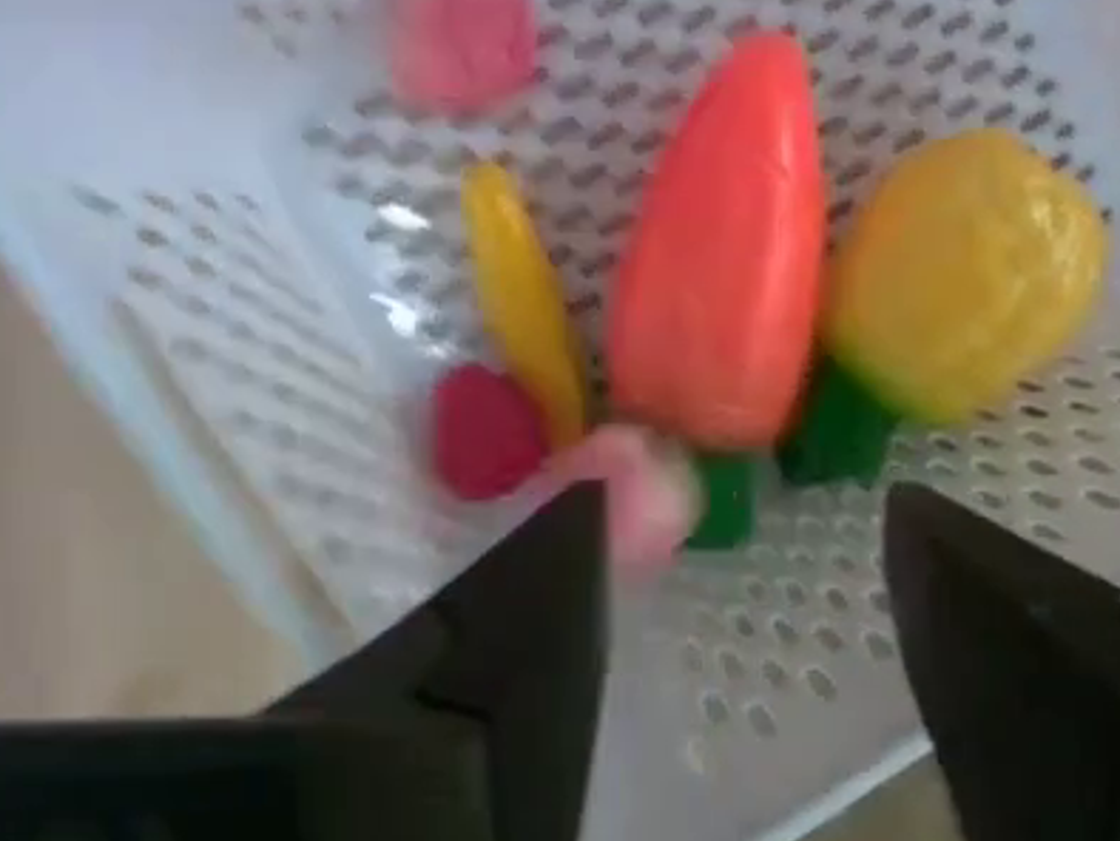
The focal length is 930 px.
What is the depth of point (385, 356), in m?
0.183
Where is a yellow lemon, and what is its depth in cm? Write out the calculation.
Position in the image: (967, 277)
Opposite edges: (867, 390), (1053, 168)
Span in the image = sqrt((1053 - 867)**2 + (390 - 168)**2) = 290 px
Real span ~ 5.2 cm
Depth = focal length * real span / span in the image = 930 * 5.2 / 290 = 16.7 cm
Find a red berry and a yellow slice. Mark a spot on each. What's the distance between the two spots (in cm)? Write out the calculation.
Red berry: at (484, 424), depth ~ 17.5 cm
Yellow slice: at (524, 296), depth ~ 18.0 cm
Gap in the image plane ~ 2.5 cm
Depth gap = 18.0 - 17.5 = 0.5 cm
Straight-line distance = sqrt(gap in the image plane**2 + depth gap**2) = sqrt(2.5**2 + 0.5**2) = 2.5 cm
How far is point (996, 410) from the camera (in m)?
0.191
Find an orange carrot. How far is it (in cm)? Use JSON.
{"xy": [717, 254], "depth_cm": 16.2}
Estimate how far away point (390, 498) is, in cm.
15.2
